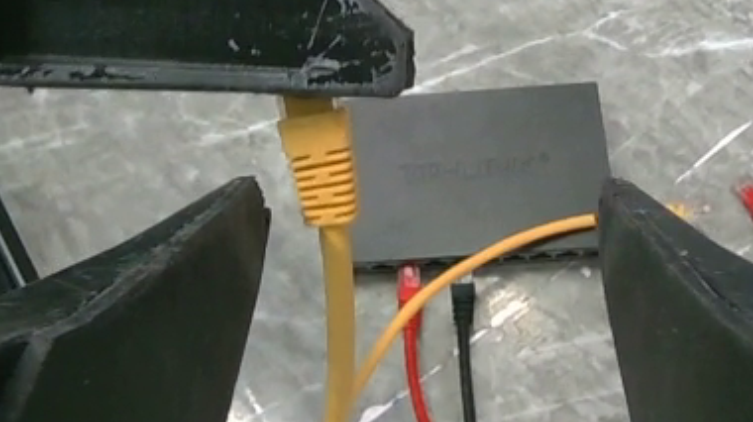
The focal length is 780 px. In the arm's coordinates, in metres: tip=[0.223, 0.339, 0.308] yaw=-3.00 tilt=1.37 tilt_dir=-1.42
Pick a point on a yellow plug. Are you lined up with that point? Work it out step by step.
Yellow plug: at (314, 125)
Going straight down, the gripper lands at: (483, 401)
Offset right in the image ~ -0.021 m
Offset up in the image ~ 0.011 m
Image right, in the arm's axes = (cos(yaw), sin(yaw)) = (cos(-3.00), sin(-3.00)) = (-0.990, -0.141)
Image up, in the arm's axes = (-sin(yaw), cos(yaw)) = (0.141, -0.990)
Move = offset right * image right + offset up * image up = -0.021 * (-0.990, -0.141) + 0.011 * (0.141, -0.990) = (0.022, -0.008) m
Goal = tip + move = (0.223, 0.339) + (0.022, -0.008) = (0.245, 0.331) m
Length of the move = sqrt(0.022**2 + (-0.008)**2) = 0.023 m
Lined up (within 0.02 m)? 0.023 >= 0.02, so no
